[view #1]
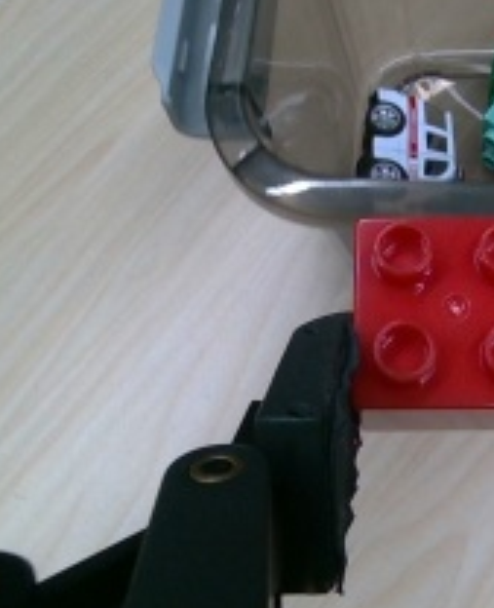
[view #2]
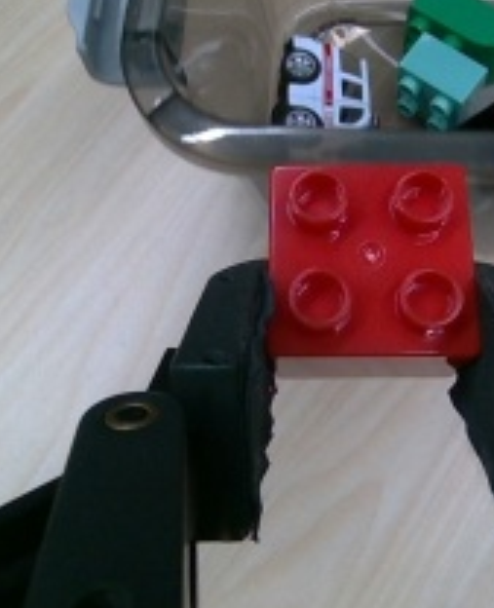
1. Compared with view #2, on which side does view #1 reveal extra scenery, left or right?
left
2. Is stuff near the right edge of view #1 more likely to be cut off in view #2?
no
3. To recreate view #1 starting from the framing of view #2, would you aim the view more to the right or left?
left
